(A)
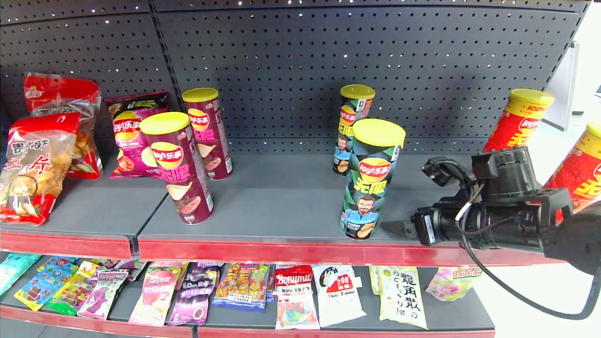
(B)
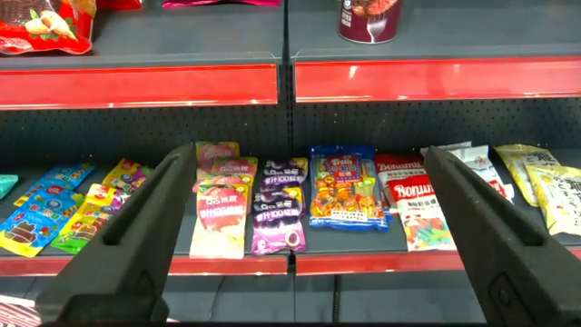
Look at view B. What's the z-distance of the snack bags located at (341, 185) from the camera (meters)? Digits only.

0.670

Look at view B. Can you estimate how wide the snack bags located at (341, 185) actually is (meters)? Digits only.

0.156

